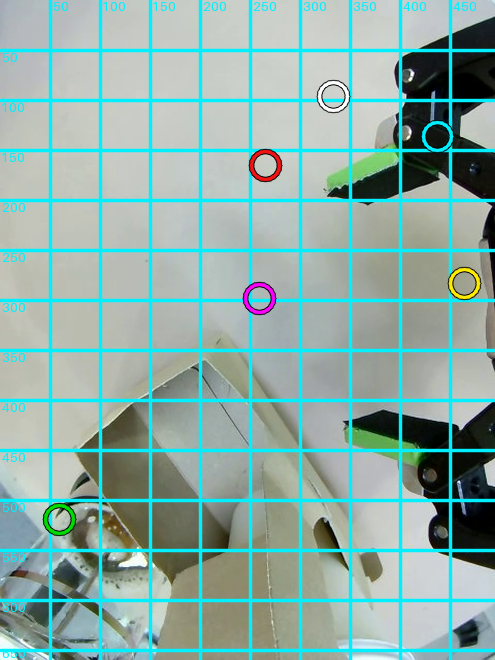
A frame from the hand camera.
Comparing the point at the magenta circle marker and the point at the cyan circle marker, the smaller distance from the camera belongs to the point at the cyan circle marker.
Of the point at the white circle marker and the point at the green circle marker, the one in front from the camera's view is the point at the green circle marker.
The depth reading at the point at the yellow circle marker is 23.2 centimeters.
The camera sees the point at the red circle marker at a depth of 22.8 centimeters.
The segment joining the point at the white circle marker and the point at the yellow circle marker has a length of 15.8 centimeters.
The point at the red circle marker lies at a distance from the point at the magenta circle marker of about 8.8 centimeters.
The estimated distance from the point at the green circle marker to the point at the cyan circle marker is 24.4 centimeters.
